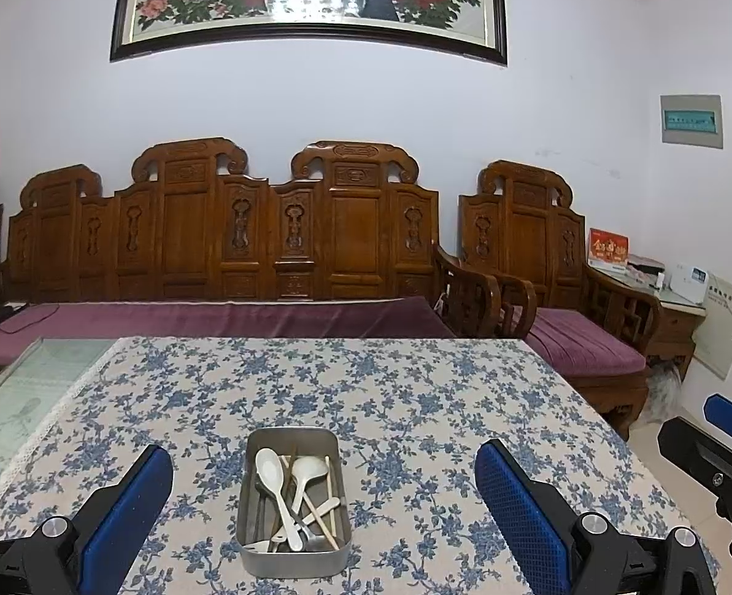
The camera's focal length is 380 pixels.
Work out how far the tablecloth at (387, 414) is from the carved wooden sofa at (227, 266). Write numbers in words.
=> Forty-two inches.
the depth at the carved wooden sofa at (227, 266)? Write numbers in words.
=> Fifty-seven inches.
Is the grey metal tin at (293, 561) farther from the camera than the tablecloth at (387, 414), or is it the other way around?
=> The tablecloth.
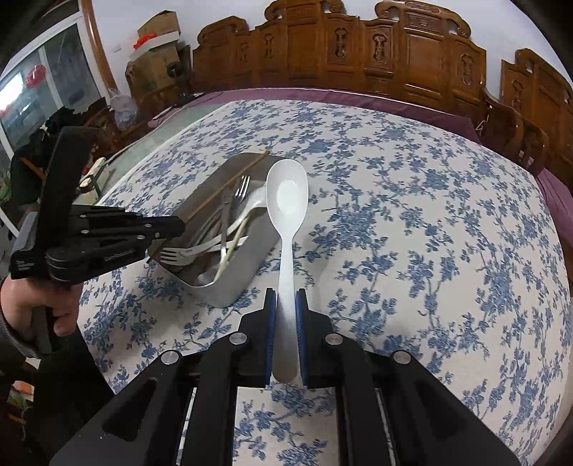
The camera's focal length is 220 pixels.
Work out how far the tray at (250, 265) is from pixel (200, 168). Write numbers in words.
=> Eleven inches.
the depth at the white spoon at (287, 200)? Write numbers in words.
=> Six inches.
Is pixel (134, 246) farther from the camera than the tray at (250, 265), or is it the other way around?
=> The tray at (250, 265).
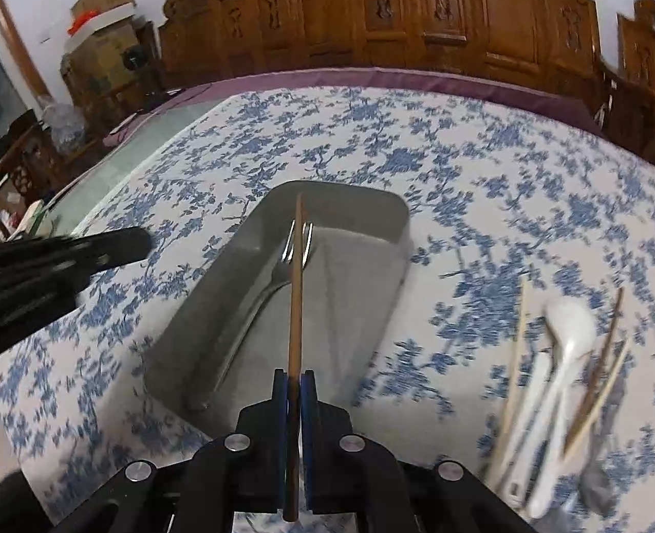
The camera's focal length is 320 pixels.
Work out how far the grey metal tray at (347, 208) is from pixel (428, 267). Write numbers in words.
=> Three inches.
the depth at pixel (457, 405)? Write numbers in words.
=> Seven inches.
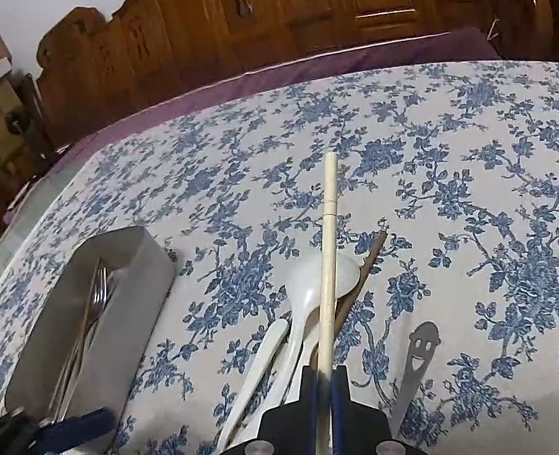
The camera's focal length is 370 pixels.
Work out how far pixel (214, 345) is from pixel (285, 123). Write numbers in words.
=> Fourteen inches.
the depth at the blue-floral tablecloth at (533, 221)? Write numbers in words.
=> Nine inches.
